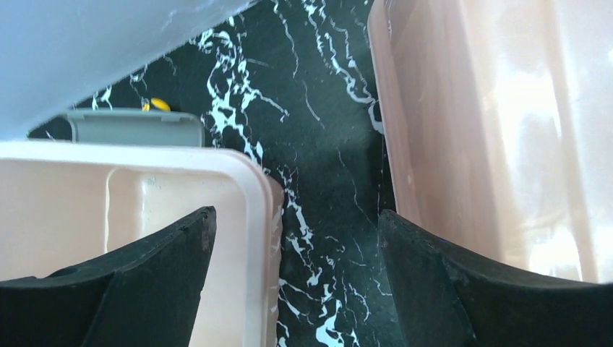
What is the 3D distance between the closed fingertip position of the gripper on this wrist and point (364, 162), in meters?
0.17

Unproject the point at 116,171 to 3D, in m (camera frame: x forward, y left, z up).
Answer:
(0.318, 0.189, 0.005)

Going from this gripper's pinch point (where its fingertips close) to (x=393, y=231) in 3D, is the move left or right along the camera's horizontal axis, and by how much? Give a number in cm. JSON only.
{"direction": "right", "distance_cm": 4.0}

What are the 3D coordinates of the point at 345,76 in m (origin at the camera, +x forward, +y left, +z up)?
(0.307, -0.044, 0.099)

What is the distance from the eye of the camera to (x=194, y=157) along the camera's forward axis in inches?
7.14

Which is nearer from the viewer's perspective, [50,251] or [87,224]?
[50,251]

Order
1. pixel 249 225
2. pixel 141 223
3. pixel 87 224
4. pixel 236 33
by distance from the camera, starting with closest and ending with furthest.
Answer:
pixel 249 225, pixel 87 224, pixel 236 33, pixel 141 223

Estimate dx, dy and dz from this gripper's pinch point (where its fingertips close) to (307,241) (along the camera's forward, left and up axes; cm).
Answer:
(17.1, -0.9, -4.8)

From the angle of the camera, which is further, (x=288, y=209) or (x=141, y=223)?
(x=141, y=223)

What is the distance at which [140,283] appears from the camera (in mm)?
80

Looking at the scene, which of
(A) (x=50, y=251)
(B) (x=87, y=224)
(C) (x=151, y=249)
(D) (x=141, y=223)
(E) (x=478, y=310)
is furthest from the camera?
(D) (x=141, y=223)

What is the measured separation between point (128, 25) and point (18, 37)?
0.279 ft

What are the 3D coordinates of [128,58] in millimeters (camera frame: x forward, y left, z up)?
(332, 185, 127)

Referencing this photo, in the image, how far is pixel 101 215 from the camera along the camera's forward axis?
310mm

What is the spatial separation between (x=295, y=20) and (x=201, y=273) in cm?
27.3

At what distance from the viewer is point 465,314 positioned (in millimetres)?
73

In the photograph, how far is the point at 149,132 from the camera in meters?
0.23

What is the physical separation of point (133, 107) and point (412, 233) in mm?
348

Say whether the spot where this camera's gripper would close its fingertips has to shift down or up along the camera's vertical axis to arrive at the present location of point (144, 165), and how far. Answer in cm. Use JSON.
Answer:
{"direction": "up", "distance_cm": 2.5}

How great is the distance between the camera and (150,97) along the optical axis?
348mm

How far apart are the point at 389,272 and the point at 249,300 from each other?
0.09 m

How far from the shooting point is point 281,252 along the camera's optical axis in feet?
1.07

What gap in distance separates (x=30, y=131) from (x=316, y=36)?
36.8 centimetres

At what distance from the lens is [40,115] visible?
369 millimetres

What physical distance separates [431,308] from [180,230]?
0.279 feet

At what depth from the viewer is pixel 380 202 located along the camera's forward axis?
305mm

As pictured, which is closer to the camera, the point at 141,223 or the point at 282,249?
the point at 282,249
